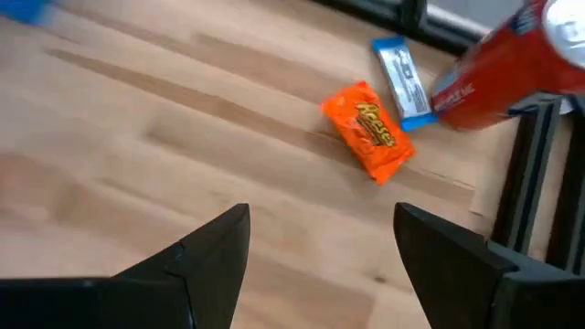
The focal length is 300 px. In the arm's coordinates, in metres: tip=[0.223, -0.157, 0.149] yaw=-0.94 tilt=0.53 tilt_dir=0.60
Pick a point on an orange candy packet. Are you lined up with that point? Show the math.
Orange candy packet: pixel (370, 132)
Going straight down, the gripper lands at: (308, 215)
Error right in the picture ≈ 0.054 m
Error up in the picture ≈ 0.073 m
Picture right, in the arm's axes = (cos(yaw), sin(yaw)) = (cos(-0.94), sin(-0.94)) = (0.590, -0.808)
Picture up, in the arm's axes = (-sin(yaw), cos(yaw)) = (0.808, 0.590)
Move = error right · picture right + error up · picture up = 0.054 · (0.590, -0.808) + 0.073 · (0.808, 0.590) = (0.091, -0.001) m
Goal = tip + move = (0.223, -0.157) + (0.091, -0.001) = (0.314, -0.158) m
Length of the move = √(0.091² + (-0.001)²) = 0.091 m
Lined up (within 0.02 m)? 0.091 ≥ 0.02, so no
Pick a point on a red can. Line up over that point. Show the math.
Red can: pixel (507, 64)
Going straight down, the gripper lands at: (308, 215)
Error right in the picture ≈ 0.127 m
Error up in the picture ≈ 0.098 m
Picture right, in the arm's axes = (cos(yaw), sin(yaw)) = (cos(-0.94), sin(-0.94)) = (0.590, -0.808)
Picture up, in the arm's axes = (-sin(yaw), cos(yaw)) = (0.808, 0.590)
Move = error right · picture right + error up · picture up = 0.127 · (0.590, -0.808) + 0.098 · (0.808, 0.590) = (0.154, -0.045) m
Goal = tip + move = (0.223, -0.157) + (0.154, -0.045) = (0.377, -0.202) m
Length of the move = √(0.154² + (-0.045)²) = 0.160 m
Lined up before the move (within 0.02 m)? 0.160 ≥ 0.02, so no
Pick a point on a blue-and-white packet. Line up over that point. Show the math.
Blue-and-white packet: pixel (399, 70)
Going straight down, the gripper lands at: (308, 215)
Error right in the picture ≈ 0.086 m
Error up in the picture ≈ 0.135 m
Picture right, in the arm's axes = (cos(yaw), sin(yaw)) = (cos(-0.94), sin(-0.94)) = (0.590, -0.808)
Picture up, in the arm's axes = (-sin(yaw), cos(yaw)) = (0.808, 0.590)
Move = error right · picture right + error up · picture up = 0.086 · (0.590, -0.808) + 0.135 · (0.808, 0.590) = (0.160, 0.010) m
Goal = tip + move = (0.223, -0.157) + (0.160, 0.010) = (0.383, -0.147) m
Length of the move = √(0.160² + 0.010²) = 0.160 m
Lined up before the move (within 0.02 m)? 0.160 ≥ 0.02, so no
